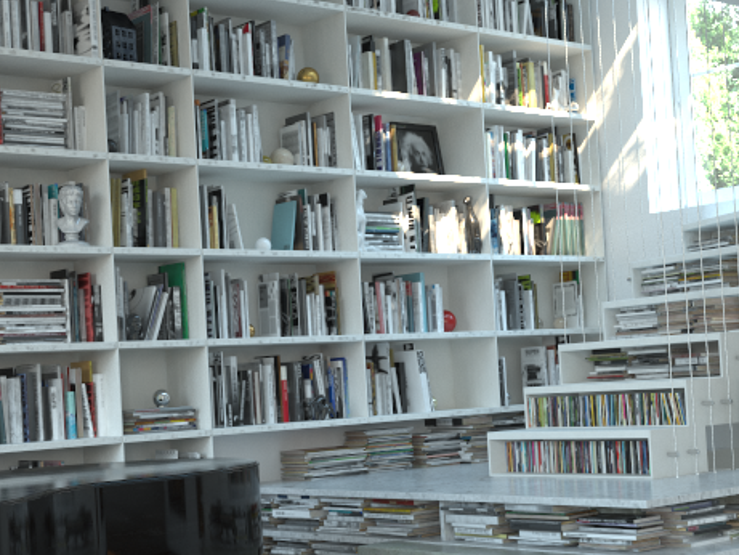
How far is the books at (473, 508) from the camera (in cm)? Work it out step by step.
Edge pixels: (442, 507), (505, 509)
Real size: about 22.5 cm
Size in the image = sqrt((505 - 442)^2 + (509 - 507)^2) = 63 px
Focal length: about 1420 px
Depth = focal length * real size / size in the image = 1420 * 22.5 / 63 = 507.1 cm
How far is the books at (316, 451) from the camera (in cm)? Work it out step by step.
Edge pixels: (280, 454), (363, 450)
Real size: about 37.5 cm
Size in the image = sqrt((363 - 280)^2 + (454 - 450)^2) = 83 px
Depth = focal length * real size / size in the image = 1420 * 37.5 / 83 = 641.6 cm
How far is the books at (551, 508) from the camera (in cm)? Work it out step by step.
Edge pixels: (504, 508), (589, 509)
Real size: about 28.8 cm
Size in the image = sqrt((589 - 504)^2 + (509 - 508)^2) = 85 px
Depth = focal length * real size / size in the image = 1420 * 28.8 / 85 = 481.1 cm
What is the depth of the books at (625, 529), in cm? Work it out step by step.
Edge pixels: (578, 529), (662, 527)
Real size: about 27.5 cm
Size in the image = sqrt((662 - 578)^2 + (529 - 527)^2) = 84 px
Depth = focal length * real size / size in the image = 1420 * 27.5 / 84 = 464.9 cm
